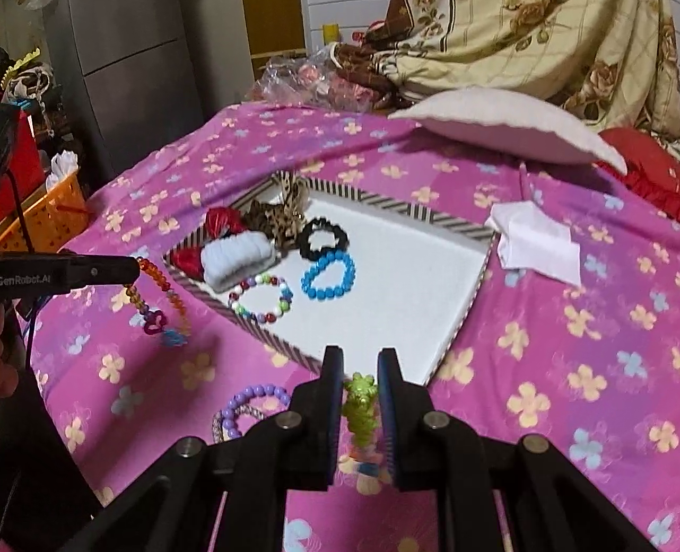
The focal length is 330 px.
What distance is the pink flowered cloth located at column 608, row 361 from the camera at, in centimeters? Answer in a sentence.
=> Seen from the camera, the pink flowered cloth located at column 608, row 361 lies at a depth of 23.9 centimeters.
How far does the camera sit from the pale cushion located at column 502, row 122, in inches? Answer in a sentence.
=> The camera is separated from the pale cushion located at column 502, row 122 by 17.4 inches.
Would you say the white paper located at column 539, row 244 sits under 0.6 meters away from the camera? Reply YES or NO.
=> YES
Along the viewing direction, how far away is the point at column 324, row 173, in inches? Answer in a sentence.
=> The point at column 324, row 173 has a depth from the camera of 21.3 inches.
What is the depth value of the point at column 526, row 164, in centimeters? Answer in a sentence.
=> The camera sees the point at column 526, row 164 at a depth of 51.8 centimeters.
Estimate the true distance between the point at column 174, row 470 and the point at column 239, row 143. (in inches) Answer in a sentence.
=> The distance separating the point at column 174, row 470 and the point at column 239, row 143 is roughly 29.9 inches.
